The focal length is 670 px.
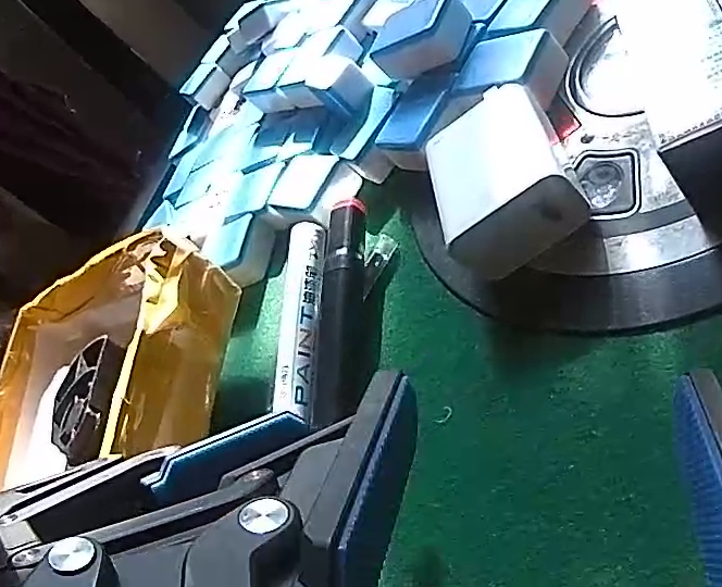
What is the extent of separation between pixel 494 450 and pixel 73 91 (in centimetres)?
184.4

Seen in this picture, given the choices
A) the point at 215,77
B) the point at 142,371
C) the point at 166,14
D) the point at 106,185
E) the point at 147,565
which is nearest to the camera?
the point at 147,565

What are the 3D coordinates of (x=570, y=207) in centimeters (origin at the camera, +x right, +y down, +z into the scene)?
(6.6, -2.7, 20.5)

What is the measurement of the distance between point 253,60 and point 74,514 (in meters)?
0.36

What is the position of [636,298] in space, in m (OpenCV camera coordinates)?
(0.080, 0.002, 0.184)

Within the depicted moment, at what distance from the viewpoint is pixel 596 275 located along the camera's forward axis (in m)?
0.20

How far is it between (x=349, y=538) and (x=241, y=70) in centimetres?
42.6

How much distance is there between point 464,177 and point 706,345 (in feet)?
0.32

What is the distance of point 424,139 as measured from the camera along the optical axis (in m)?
0.27

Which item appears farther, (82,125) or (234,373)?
(82,125)

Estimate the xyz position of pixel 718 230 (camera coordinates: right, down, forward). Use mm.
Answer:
(103, -17, 173)

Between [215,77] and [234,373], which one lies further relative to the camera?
[215,77]

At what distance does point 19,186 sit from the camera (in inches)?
43.14

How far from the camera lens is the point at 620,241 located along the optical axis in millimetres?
197

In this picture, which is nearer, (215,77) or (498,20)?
(498,20)

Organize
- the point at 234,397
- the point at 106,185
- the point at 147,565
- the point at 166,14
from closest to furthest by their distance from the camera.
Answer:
the point at 147,565, the point at 234,397, the point at 106,185, the point at 166,14

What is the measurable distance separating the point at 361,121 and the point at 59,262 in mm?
975

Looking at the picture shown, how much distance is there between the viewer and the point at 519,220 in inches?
8.10

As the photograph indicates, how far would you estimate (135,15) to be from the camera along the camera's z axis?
67.57 inches

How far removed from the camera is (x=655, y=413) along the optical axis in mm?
164

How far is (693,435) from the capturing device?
100 mm

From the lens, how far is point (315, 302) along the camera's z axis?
25.8 cm

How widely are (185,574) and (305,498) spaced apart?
22 millimetres
